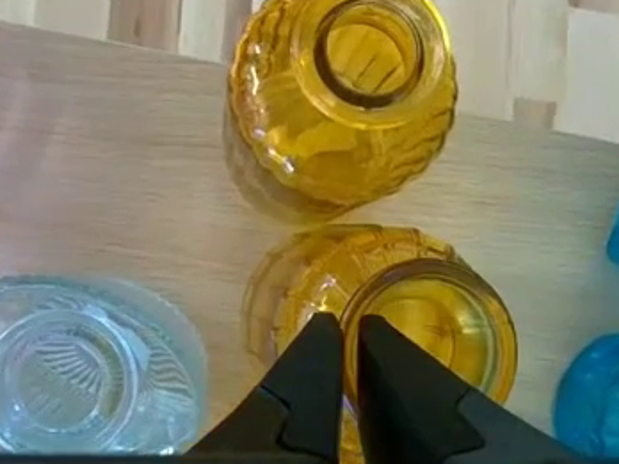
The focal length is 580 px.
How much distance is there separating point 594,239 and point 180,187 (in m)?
0.169

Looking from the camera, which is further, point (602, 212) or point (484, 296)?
point (602, 212)

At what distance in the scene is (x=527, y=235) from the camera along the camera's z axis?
23.4 centimetres

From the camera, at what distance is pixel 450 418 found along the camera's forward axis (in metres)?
0.066

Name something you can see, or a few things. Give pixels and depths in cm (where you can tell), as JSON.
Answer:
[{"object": "shelf", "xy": [84, 184], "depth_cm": 20.7}, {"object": "amber vase", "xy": [413, 324]}]

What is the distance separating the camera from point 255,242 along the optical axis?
0.215m

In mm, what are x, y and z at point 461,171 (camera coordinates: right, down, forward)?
(61, -24, 232)

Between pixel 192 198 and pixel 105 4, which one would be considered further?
pixel 105 4

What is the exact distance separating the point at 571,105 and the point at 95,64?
0.325 meters

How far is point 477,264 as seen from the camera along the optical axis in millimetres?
228

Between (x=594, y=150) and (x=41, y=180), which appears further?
(x=594, y=150)

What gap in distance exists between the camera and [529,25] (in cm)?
40.3

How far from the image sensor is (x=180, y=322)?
20.2cm

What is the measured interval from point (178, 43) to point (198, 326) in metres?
0.220

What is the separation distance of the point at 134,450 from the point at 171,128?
12.3 cm

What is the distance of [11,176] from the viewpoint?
203mm

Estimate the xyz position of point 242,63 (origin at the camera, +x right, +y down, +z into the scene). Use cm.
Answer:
(-1.6, -3.9, 13.4)

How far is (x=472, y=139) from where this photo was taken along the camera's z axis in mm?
234
